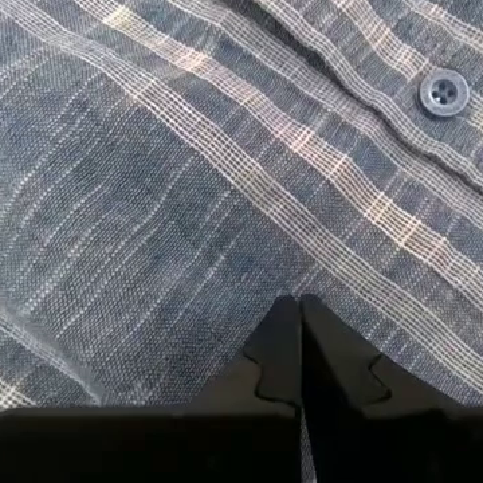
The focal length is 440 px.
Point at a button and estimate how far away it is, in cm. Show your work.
Position in the image: (444, 89)
Edges: (419, 93), (468, 93)
Size in the image = 468 - 419 = 49 px
True size ≈ 1.5 cm
Distance from the camera = focal length * true size / size in the image = 440 * 1.5 / 49 = 13.5 cm
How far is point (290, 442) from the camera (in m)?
0.035
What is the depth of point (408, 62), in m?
0.129
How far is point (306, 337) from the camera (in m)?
0.084
